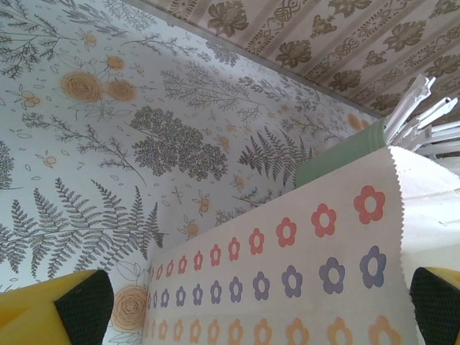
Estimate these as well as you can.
Horizontally speaking, is the bag at (331, 241) right of the tool tip? Reply YES or NO.
YES.
How far does the hand have to reach forward to get level with the bag at (331, 241), in cm?
2.7
